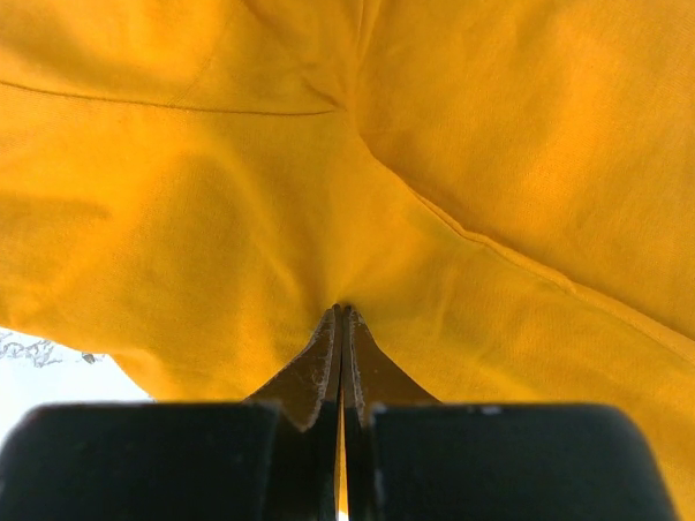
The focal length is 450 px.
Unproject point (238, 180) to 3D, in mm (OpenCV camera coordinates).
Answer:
(-33, -25, 138)

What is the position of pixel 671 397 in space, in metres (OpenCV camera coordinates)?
(0.095, 0.040, 0.131)

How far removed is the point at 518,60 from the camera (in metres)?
0.130

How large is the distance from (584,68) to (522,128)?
2.4 centimetres

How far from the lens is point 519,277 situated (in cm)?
13.5

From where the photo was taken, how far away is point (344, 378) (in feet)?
0.310

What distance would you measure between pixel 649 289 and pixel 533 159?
5.1 centimetres

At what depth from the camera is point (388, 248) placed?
140 mm

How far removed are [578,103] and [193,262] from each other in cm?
12.6

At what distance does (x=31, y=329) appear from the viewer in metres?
0.153

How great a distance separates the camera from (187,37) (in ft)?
0.431

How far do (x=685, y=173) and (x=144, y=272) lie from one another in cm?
16.6

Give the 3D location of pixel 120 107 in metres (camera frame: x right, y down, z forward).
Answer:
(-0.068, -0.046, 0.134)

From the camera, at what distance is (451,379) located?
0.470 ft

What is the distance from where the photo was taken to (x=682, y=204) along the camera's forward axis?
0.418 feet

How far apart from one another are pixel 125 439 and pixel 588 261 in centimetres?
13.3

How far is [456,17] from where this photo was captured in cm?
13.2
